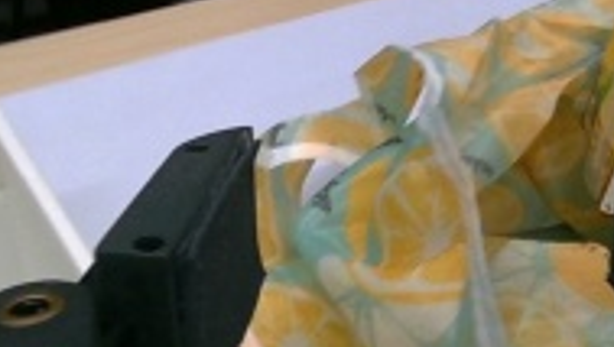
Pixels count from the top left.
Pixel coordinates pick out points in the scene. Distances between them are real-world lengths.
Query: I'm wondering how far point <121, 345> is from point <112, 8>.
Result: ~43.4 in
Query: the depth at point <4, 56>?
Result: ~17.7 in
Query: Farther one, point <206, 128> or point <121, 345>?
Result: point <206, 128>
